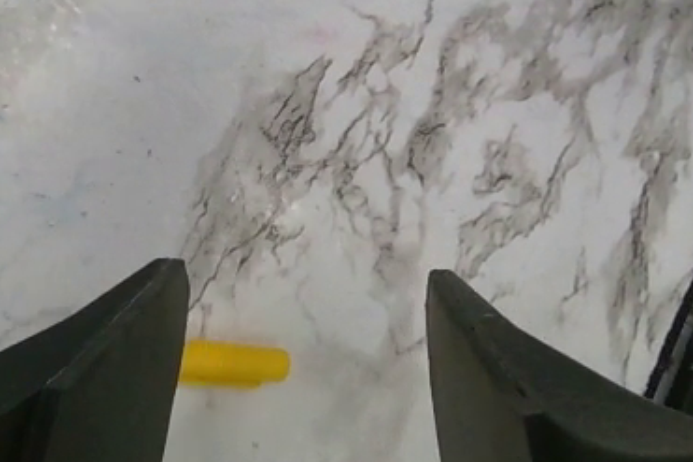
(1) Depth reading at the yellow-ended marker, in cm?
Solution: 22.9 cm
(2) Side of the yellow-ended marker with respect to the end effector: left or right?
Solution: left
